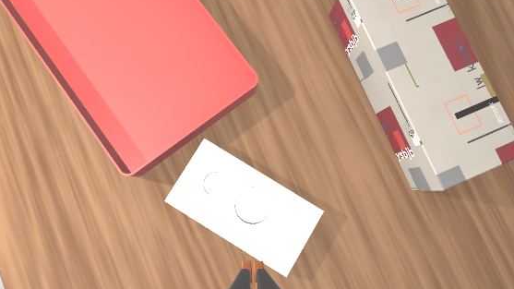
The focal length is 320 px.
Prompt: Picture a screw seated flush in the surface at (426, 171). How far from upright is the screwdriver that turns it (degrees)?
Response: 90

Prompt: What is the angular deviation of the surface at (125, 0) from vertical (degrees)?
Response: 90

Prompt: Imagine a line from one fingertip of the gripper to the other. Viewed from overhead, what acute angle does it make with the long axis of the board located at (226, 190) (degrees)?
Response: 32

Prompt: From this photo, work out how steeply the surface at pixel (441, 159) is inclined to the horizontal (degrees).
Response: 0

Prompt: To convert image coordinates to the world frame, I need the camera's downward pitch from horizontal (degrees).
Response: 82

